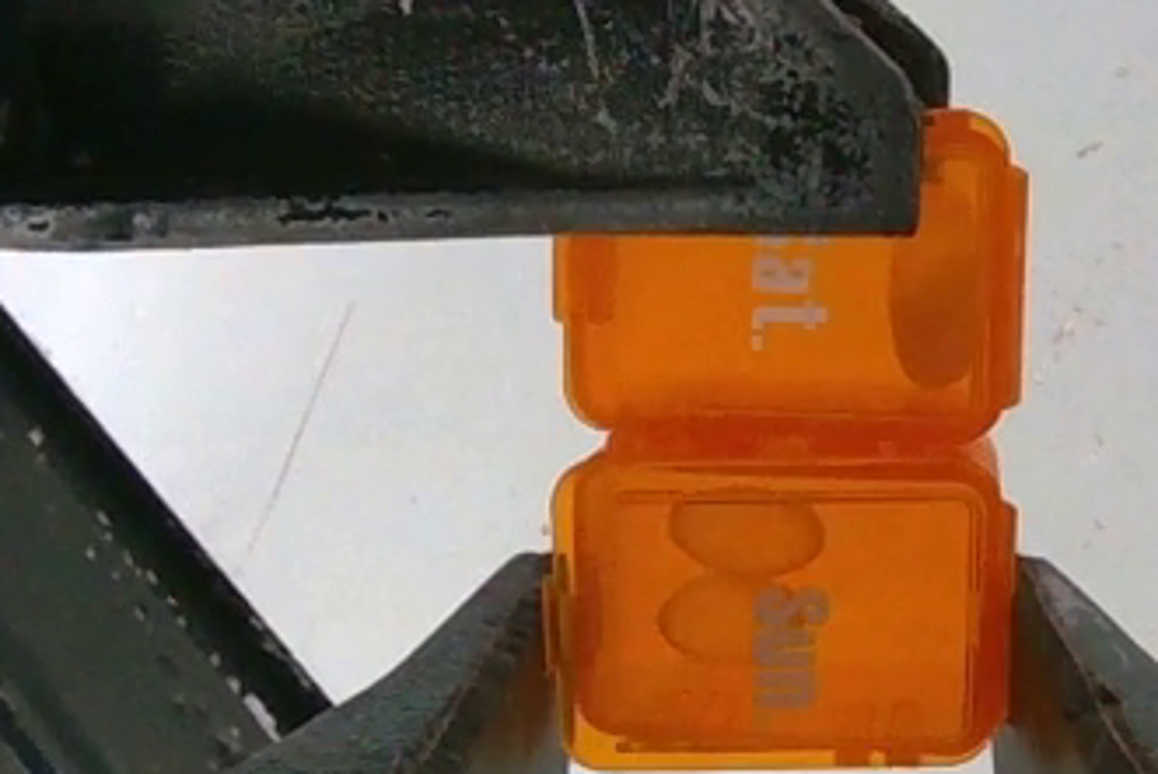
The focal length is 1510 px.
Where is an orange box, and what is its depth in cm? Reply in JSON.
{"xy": [785, 590], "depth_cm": 12.7}
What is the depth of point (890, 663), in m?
0.129
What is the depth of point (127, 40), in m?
0.121
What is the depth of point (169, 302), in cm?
38.5
